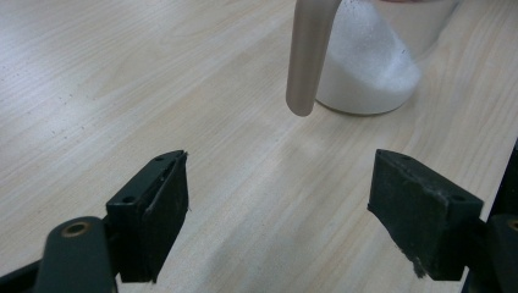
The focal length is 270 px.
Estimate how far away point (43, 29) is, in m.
0.251
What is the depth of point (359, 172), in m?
0.151
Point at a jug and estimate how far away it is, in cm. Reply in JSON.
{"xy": [364, 42], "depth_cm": 13.9}
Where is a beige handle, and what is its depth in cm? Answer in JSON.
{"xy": [319, 21], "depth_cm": 10.5}
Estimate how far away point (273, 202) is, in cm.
14.2
